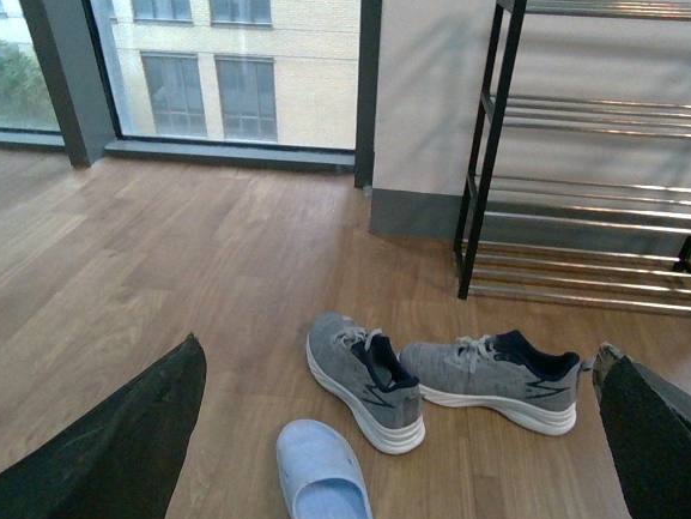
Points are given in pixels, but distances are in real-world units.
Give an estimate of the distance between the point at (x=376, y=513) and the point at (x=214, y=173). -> The distance is about 1114 mm.
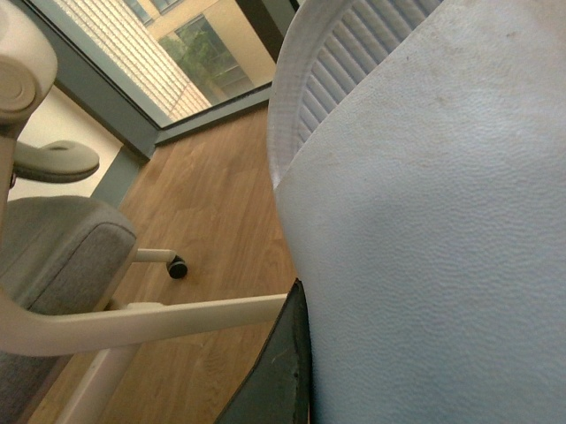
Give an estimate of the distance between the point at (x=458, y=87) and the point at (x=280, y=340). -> The distance is about 57 mm.
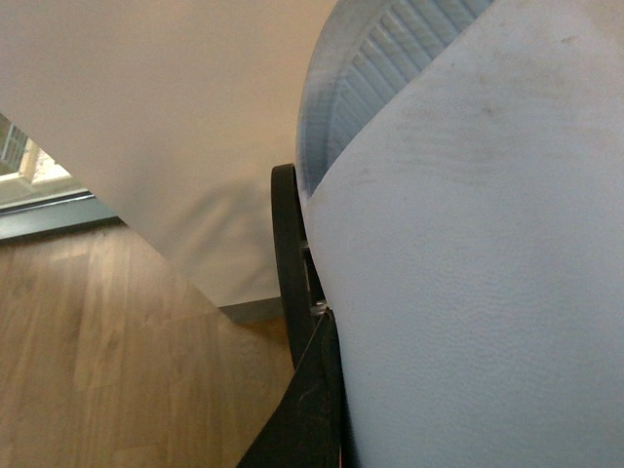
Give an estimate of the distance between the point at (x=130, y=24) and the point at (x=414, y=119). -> The distance is about 247 mm.
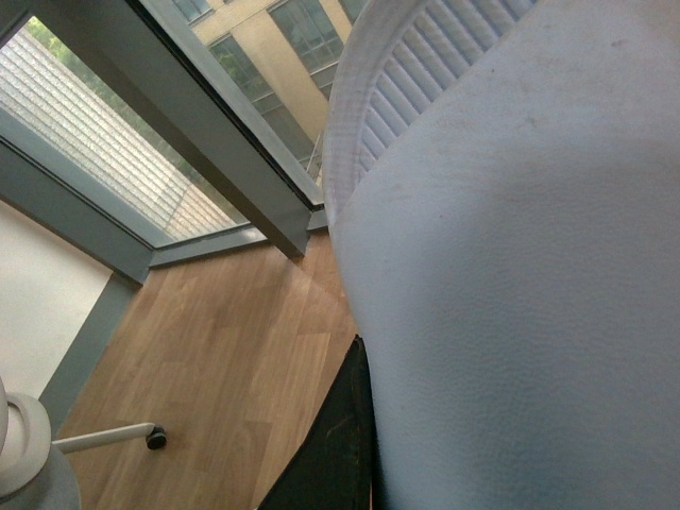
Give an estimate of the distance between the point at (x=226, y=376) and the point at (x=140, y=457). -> The distance is about 317 mm.
